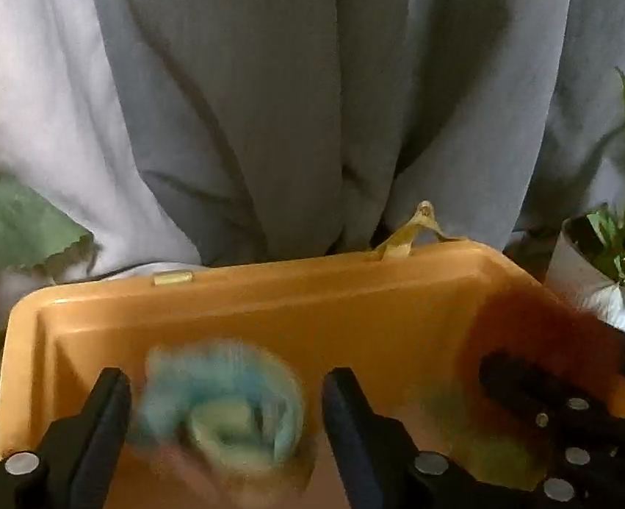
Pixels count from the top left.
(1) Locate the orange plastic bin and estimate the distance from the camera (m).
Solution: (232, 304), 0.223 meters
